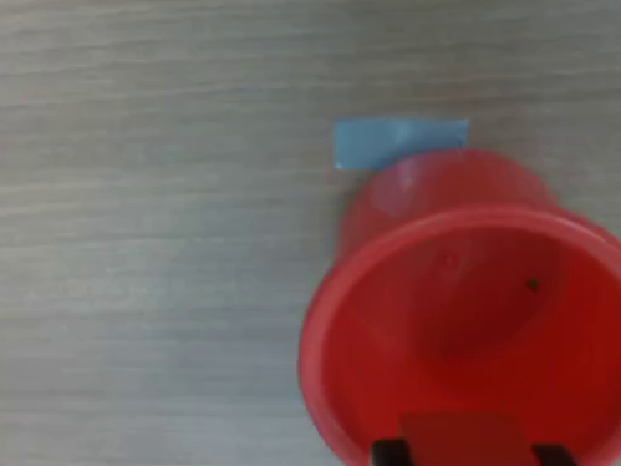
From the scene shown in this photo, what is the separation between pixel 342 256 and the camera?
0.19 m

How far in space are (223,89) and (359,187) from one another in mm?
56

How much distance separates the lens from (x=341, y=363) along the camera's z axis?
0.758ft

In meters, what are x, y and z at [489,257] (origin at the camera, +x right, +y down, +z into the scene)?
(0.062, 0.008, 0.262)

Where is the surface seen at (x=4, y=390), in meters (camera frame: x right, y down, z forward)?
(-0.119, 0.061, 0.301)

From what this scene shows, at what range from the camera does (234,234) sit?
0.27 metres

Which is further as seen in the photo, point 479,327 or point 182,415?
point 182,415

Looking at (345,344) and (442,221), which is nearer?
(442,221)

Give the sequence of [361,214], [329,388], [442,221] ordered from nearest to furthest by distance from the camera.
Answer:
[442,221] → [329,388] → [361,214]

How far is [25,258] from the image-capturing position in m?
0.28

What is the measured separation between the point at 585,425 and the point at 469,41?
119 mm

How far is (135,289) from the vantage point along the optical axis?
28.0 centimetres

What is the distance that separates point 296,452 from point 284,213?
10.4 centimetres

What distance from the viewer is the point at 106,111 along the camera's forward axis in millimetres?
253

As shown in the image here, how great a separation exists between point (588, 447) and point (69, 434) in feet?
0.65

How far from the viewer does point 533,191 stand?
21.5 centimetres

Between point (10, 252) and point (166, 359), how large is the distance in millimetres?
69

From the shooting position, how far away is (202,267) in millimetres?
275

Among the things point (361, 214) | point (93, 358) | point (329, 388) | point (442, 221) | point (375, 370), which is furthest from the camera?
point (93, 358)

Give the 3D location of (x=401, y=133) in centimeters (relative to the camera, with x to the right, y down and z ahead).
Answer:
(3.0, -3.3, 25.1)

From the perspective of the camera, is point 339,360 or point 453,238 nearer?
point 339,360

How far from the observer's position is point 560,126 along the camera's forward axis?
0.810ft

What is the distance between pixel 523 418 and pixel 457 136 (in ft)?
0.30
